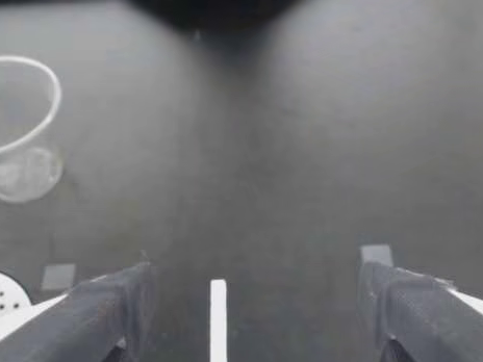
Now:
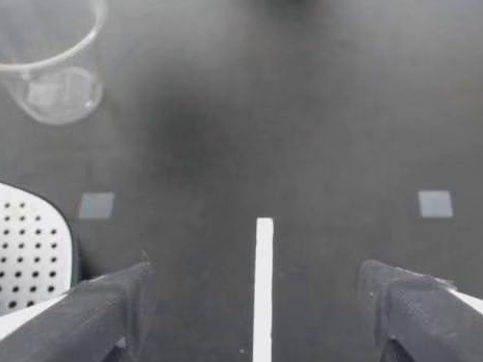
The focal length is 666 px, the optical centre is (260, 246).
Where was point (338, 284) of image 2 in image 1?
[289, 338]
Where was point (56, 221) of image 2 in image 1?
[19, 295]
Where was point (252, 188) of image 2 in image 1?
[205, 253]
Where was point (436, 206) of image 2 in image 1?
[378, 259]
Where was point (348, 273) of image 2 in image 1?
[297, 327]
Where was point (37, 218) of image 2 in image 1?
[1, 294]
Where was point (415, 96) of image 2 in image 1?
[354, 157]
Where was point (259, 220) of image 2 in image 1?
[213, 281]
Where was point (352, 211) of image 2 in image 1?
[299, 269]
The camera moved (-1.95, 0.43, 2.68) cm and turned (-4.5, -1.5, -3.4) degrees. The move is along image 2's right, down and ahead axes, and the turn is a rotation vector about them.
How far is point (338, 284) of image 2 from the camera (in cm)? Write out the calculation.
In image 1: (289, 338)
Lens distortion: small
Without the rotation = (289, 338) rotated by (4.5, 1.5, 3.4) degrees = (302, 287)
Disparity in x = 302 - 338 = -36 px
Pixels from centre = 302 - 260 = 42 px
Depth = (focal length * move right - pixels from centre * move ahead) / disparity = (666 * (-1.95) - 42 * 2.68) / (-36) = (-1298.7 - 112.56) / (-36) = -1411.26 / (-36) = 39.2 cm
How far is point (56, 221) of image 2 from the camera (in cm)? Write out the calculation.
In image 1: (19, 295)
Lens distortion: small
Without the rotation = (19, 295) rotated by (4.5, 1.5, 3.4) degrees = (38, 229)
Disparity in x = 38 - 56 = -18 px
Pixels from centre = 38 - 260 = -222 px
Depth = (focal length * move right - pixels from centre * move ahead) / disparity = (666 * (-1.95) - (-222) * 2.68) / (-18) = (-1298.7 - (-594.96)) / (-18) = -703.74 / (-18) = 39.1 cm
